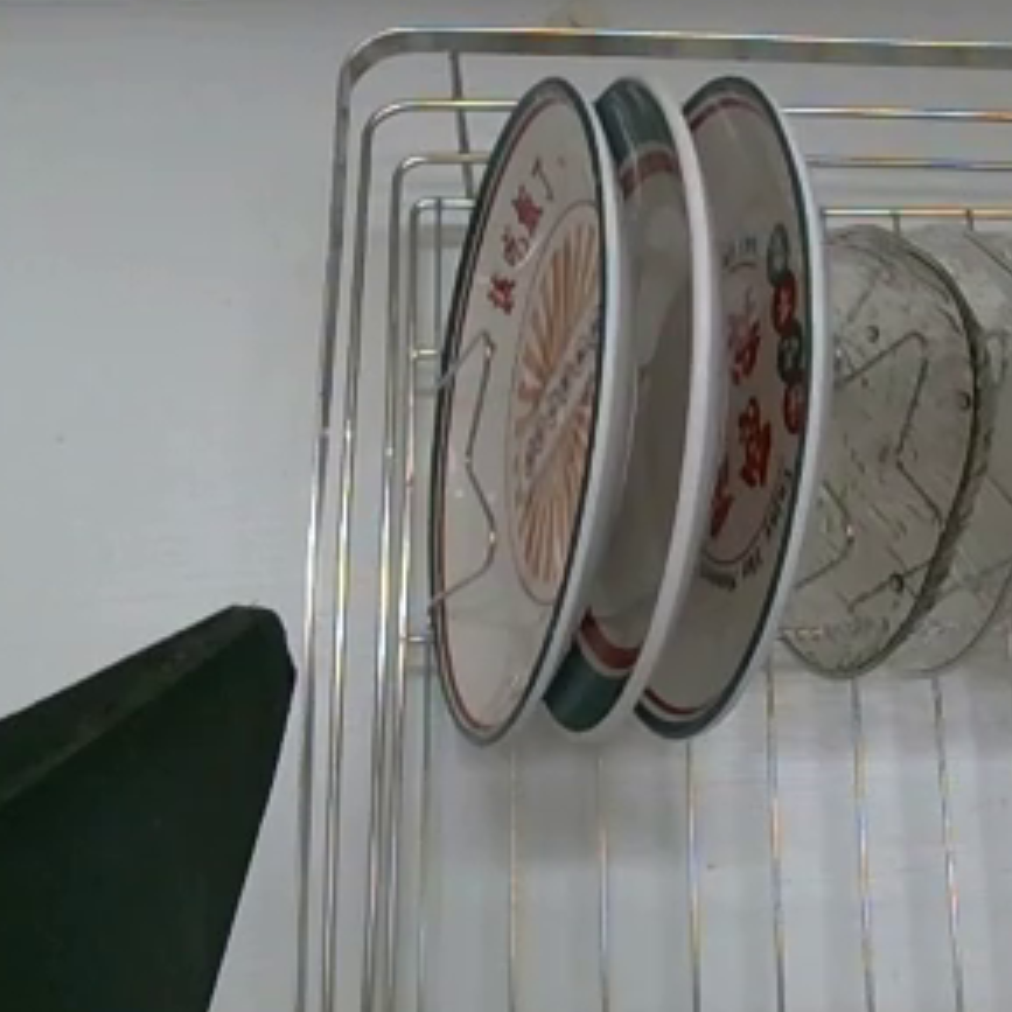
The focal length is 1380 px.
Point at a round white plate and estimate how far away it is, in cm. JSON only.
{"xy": [646, 572], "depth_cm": 34.7}
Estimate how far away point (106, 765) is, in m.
0.107
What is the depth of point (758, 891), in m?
0.489
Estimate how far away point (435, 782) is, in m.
0.490
